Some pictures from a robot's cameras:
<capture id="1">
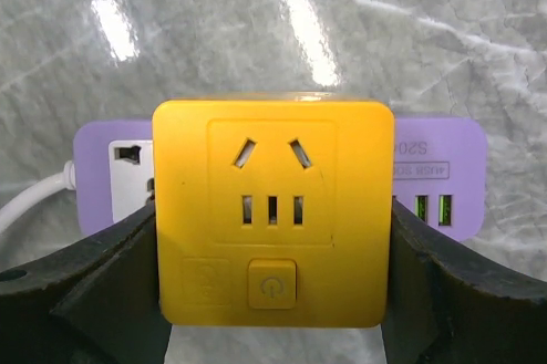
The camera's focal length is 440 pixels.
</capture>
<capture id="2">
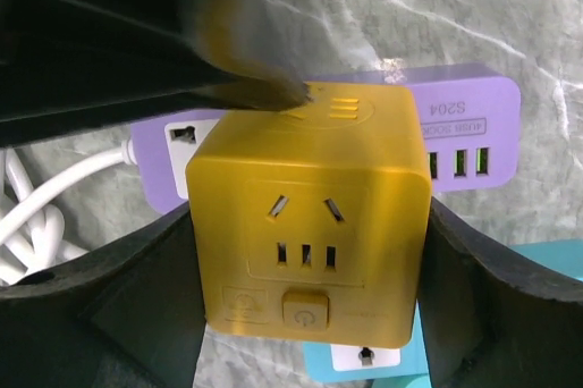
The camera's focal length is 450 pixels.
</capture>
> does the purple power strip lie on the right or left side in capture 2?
right
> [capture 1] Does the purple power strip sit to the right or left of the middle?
right
